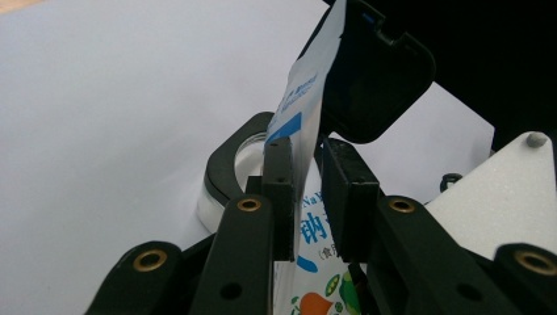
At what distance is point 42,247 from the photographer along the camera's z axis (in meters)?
0.18

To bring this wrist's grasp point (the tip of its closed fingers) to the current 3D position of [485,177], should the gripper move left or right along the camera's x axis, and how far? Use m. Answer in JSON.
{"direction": "right", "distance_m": 0.067}

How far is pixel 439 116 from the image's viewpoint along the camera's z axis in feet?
1.34

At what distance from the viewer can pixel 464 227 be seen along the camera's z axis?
100 millimetres

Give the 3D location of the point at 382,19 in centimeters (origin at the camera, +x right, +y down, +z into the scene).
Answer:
(5.7, -7.4, 15.2)

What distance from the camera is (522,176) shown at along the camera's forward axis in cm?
10.1

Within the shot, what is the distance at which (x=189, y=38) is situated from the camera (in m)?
0.32

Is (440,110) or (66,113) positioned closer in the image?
(66,113)

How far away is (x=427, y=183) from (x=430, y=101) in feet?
0.49

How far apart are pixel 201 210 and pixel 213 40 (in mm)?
222

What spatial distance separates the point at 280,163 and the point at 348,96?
0.11 m

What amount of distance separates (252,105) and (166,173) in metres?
0.12

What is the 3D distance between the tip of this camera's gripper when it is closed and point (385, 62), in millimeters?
92

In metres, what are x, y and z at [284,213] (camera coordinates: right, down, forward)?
(0.002, 0.016, 0.079)

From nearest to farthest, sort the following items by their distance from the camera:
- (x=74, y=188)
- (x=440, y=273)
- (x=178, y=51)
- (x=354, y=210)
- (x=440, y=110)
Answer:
(x=440, y=273)
(x=354, y=210)
(x=74, y=188)
(x=178, y=51)
(x=440, y=110)

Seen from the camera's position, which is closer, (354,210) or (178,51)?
(354,210)

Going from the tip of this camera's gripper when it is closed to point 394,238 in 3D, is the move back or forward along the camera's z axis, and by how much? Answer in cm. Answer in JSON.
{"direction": "back", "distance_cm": 5.2}

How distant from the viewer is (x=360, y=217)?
77mm

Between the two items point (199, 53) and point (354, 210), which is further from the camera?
point (199, 53)

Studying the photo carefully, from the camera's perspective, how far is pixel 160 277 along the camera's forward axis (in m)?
0.05

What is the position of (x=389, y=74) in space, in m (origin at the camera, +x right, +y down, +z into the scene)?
(0.064, -0.047, 0.162)

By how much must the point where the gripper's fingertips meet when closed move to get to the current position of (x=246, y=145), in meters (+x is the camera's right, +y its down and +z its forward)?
(-0.030, -0.014, 0.068)

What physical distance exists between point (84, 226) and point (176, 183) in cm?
6.9

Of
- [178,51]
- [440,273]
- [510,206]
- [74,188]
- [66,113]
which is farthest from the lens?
[178,51]

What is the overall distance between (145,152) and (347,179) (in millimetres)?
207

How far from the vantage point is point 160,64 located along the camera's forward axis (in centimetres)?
29.2

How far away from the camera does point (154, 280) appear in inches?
2.02
